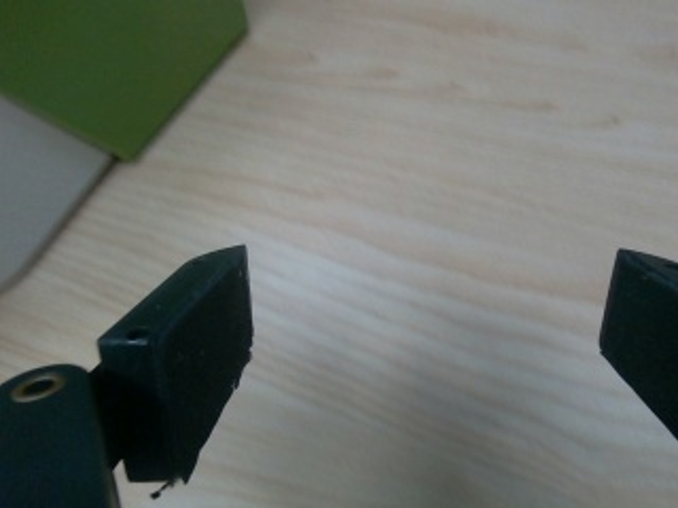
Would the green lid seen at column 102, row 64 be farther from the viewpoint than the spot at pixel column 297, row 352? Yep.
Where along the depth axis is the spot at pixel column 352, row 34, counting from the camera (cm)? About 27.9 cm.
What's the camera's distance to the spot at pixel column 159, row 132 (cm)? Roughly 24.3 cm.
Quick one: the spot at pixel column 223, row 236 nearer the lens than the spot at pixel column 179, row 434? Nope.
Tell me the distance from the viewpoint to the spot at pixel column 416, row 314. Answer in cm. Its depth is about 17.2 cm.
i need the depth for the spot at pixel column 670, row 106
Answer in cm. 22.0 cm.
